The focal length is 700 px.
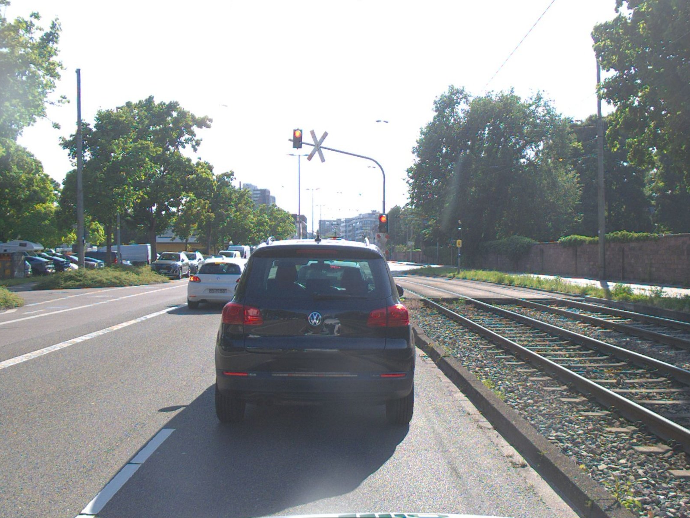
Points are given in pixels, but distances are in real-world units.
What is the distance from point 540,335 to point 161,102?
4059cm

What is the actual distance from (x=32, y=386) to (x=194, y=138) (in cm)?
4654

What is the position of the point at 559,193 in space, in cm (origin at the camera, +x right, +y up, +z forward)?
(2210, 644, 7146)

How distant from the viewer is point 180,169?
4977 centimetres

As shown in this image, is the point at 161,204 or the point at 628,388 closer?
the point at 628,388

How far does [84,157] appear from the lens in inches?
1560

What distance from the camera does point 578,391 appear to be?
823 centimetres

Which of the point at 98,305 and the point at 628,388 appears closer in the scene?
the point at 628,388

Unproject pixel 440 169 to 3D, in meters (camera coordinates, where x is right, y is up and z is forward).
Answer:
(10.19, 9.04, 73.88)

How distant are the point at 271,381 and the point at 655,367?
6.19m

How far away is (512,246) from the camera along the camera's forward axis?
53.8 metres

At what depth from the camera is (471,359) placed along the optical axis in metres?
10.5

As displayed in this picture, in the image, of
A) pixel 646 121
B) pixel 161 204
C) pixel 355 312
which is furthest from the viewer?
pixel 161 204

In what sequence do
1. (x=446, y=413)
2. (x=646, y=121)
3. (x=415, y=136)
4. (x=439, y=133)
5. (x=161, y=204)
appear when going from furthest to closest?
(x=415, y=136)
(x=439, y=133)
(x=161, y=204)
(x=646, y=121)
(x=446, y=413)

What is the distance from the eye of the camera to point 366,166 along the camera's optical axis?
36.2 meters

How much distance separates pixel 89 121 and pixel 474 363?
120 ft

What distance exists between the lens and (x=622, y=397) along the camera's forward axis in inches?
310

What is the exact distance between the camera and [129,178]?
40.6m

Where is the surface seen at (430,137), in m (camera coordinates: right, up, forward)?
(8.57, 11.54, 69.55)

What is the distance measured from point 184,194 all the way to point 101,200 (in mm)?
18249

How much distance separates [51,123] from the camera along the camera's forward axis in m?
25.2

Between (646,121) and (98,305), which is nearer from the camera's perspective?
(98,305)

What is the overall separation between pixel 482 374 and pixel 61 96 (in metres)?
19.8
